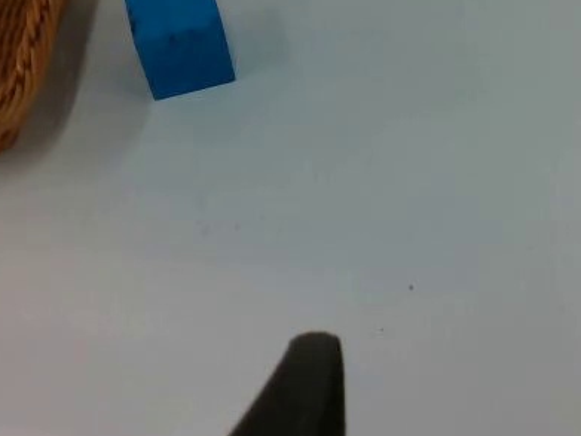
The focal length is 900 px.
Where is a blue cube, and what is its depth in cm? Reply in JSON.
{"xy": [179, 34], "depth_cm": 50.0}
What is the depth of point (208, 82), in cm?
53.4
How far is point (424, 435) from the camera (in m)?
0.397
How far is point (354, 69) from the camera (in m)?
0.541
